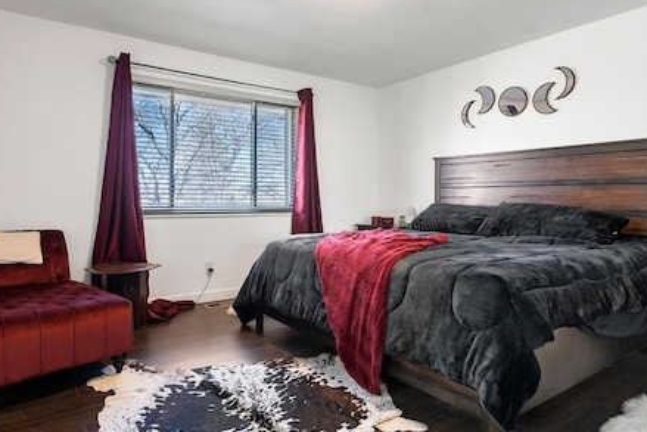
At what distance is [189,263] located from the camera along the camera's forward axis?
13.5 feet

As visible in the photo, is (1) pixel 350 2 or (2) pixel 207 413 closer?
(2) pixel 207 413

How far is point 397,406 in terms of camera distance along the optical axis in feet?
7.05

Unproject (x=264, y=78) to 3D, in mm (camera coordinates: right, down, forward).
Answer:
(-631, -1462, 4533)

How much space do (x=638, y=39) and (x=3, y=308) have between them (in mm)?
4555

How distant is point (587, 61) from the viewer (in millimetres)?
3585

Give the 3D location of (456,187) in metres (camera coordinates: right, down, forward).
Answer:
(1.39, -0.30, 4.58)

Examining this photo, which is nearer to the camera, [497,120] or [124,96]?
[124,96]

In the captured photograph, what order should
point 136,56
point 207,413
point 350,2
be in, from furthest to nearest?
point 136,56
point 350,2
point 207,413

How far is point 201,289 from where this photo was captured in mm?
4179

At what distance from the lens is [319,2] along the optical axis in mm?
3038

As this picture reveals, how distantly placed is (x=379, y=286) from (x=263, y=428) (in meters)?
0.85

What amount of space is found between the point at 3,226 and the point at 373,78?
3.94 m

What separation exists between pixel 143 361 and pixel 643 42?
4.18 meters

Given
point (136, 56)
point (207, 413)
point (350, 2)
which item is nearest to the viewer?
point (207, 413)

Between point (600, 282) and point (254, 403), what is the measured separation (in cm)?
186

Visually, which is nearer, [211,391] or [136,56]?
[211,391]

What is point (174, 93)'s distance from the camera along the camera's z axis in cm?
403

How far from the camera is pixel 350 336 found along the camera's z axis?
2.36m

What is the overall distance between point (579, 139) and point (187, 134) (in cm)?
350

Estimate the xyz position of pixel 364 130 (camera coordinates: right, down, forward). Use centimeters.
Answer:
(51, -108, 542)

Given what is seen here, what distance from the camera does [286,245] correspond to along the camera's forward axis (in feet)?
10.2

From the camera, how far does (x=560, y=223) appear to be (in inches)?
126
